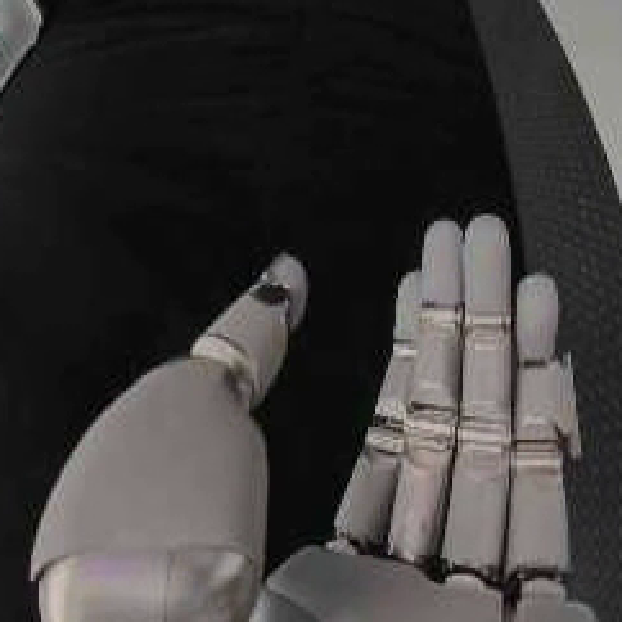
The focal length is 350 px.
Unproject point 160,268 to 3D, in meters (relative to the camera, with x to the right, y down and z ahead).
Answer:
(-0.345, -0.083, 0.765)

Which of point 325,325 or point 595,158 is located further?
point 325,325

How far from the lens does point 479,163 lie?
0.822 m

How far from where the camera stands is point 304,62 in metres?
0.970

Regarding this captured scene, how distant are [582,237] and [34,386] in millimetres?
1015

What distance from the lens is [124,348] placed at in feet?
2.318

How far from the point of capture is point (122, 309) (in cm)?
73.8

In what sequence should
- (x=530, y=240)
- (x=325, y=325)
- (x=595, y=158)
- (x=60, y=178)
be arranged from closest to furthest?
1. (x=595, y=158)
2. (x=530, y=240)
3. (x=325, y=325)
4. (x=60, y=178)

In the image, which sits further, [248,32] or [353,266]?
[248,32]

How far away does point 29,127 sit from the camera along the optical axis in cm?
103.6

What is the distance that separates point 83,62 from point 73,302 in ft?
3.073

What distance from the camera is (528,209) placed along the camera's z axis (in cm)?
31.8

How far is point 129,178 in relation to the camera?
0.874 metres

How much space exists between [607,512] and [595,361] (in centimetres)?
8.9

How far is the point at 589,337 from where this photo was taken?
21.6 cm

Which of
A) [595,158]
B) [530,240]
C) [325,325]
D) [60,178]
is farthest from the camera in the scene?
[60,178]

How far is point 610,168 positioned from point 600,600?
24.6 centimetres

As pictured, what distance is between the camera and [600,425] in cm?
19.4

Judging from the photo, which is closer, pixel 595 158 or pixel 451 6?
pixel 595 158

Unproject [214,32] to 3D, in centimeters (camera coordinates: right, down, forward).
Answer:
(-33.8, -79.6, 108.2)

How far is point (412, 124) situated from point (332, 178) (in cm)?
26.4

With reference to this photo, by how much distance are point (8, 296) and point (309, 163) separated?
2.873ft

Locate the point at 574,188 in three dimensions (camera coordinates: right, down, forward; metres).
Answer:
(0.220, -0.087, 0.240)
